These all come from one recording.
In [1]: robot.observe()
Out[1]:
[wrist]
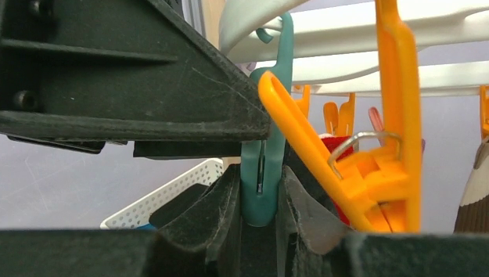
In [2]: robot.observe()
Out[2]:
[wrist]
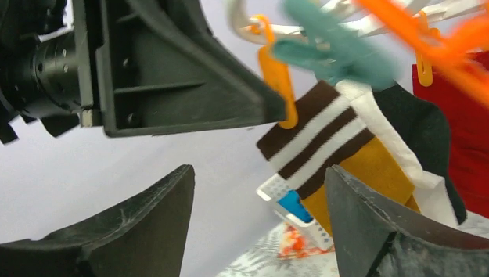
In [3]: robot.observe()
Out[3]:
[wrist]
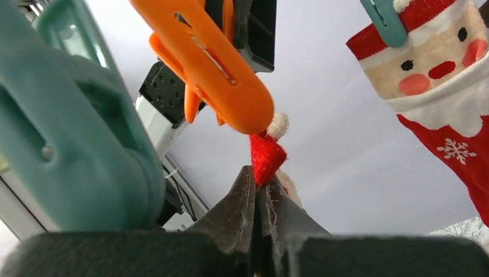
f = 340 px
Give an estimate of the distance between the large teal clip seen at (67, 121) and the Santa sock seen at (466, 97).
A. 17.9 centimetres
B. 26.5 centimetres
A
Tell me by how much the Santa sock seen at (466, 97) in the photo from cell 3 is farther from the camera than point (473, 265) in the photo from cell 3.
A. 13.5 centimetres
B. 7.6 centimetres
A
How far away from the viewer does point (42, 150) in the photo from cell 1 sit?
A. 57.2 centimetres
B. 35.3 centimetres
A
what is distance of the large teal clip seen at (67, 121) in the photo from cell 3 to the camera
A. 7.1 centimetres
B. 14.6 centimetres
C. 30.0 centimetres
A
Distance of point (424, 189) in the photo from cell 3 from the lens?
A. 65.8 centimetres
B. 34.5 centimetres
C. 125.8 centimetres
A
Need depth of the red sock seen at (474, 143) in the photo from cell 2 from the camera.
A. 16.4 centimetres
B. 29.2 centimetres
B
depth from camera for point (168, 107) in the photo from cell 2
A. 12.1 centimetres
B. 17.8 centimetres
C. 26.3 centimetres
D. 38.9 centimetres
B
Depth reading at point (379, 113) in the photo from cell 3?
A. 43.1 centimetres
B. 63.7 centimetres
B
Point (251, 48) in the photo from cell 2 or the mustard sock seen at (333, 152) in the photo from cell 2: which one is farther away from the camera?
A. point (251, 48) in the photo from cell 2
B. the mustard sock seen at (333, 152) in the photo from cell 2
A
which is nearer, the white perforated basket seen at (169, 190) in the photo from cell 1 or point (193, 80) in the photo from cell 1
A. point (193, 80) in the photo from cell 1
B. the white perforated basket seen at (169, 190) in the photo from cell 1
A
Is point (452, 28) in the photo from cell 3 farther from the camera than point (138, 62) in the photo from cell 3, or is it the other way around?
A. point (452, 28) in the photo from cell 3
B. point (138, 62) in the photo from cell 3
B
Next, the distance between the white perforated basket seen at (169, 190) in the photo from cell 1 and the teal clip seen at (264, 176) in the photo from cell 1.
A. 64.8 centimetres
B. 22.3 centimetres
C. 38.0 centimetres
A
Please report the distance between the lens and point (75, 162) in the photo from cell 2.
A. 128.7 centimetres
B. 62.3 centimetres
B
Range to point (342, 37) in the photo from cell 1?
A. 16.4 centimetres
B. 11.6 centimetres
B
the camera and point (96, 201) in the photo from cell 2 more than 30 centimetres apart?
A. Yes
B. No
A
